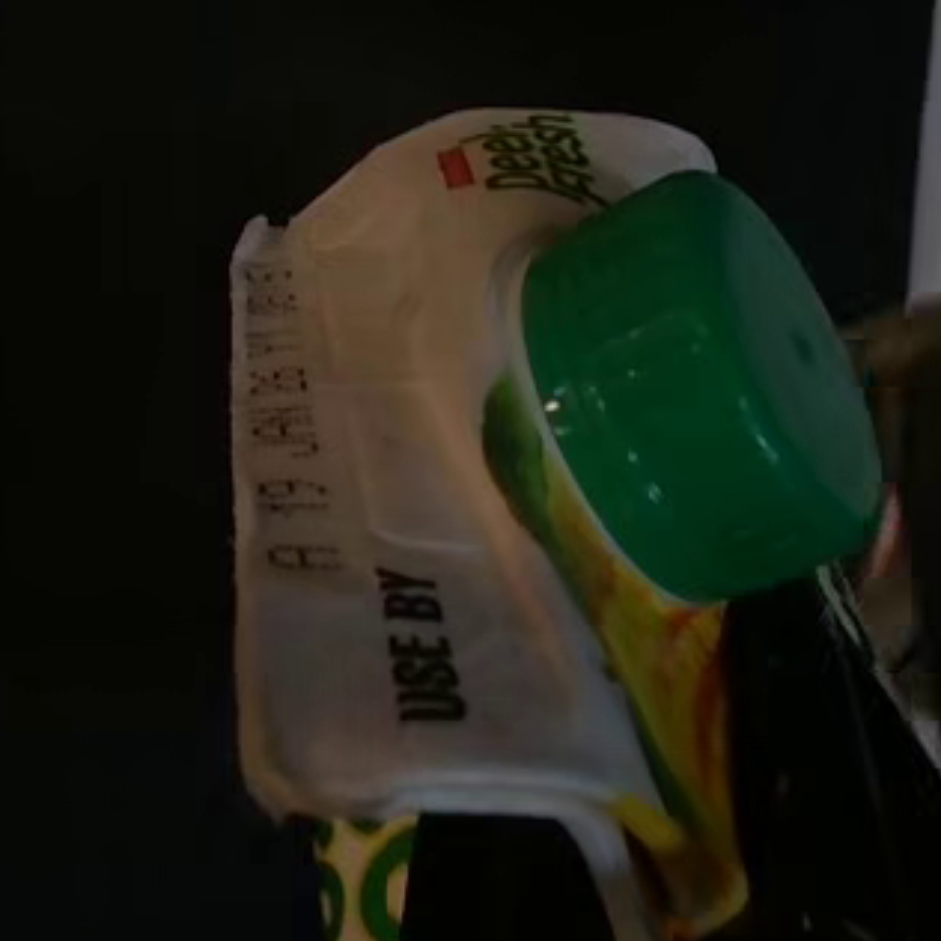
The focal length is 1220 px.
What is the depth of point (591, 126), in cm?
10.4
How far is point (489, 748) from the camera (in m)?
0.061
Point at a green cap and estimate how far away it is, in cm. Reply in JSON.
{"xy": [707, 412], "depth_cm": 6.5}
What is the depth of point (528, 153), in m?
0.097
